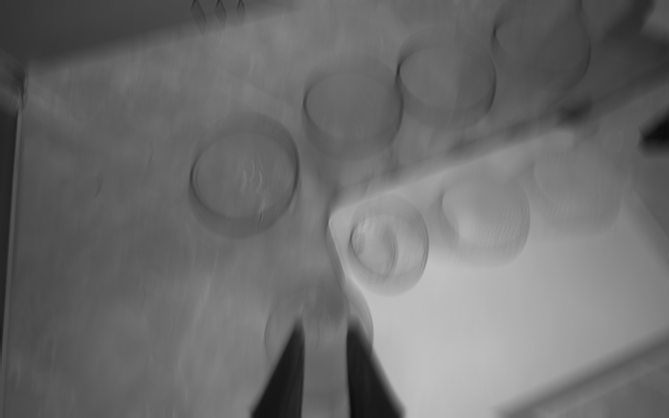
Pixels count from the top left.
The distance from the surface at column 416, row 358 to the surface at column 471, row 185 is 19 centimetres.
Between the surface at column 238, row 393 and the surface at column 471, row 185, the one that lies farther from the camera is the surface at column 238, row 393.
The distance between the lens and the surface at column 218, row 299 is 28 centimetres.
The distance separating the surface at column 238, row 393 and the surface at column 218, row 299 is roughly 10 centimetres.
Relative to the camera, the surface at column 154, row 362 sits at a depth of 27 centimetres.
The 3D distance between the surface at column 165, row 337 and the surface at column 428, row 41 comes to 40 centimetres.
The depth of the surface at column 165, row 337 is 27 centimetres.
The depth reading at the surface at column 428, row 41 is 21 centimetres.
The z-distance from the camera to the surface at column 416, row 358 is 26 centimetres.
